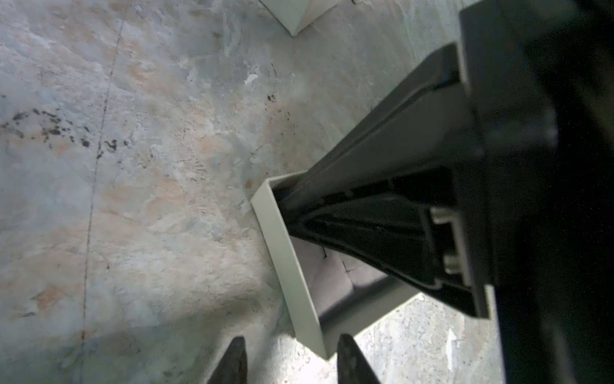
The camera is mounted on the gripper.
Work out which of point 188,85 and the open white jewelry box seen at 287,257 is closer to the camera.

open white jewelry box seen at 287,257

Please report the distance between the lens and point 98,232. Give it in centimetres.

9.7

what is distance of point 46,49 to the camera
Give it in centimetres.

10.9

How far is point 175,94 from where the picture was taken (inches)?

5.1

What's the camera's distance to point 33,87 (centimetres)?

10.3

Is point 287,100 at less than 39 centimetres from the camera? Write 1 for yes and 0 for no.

1

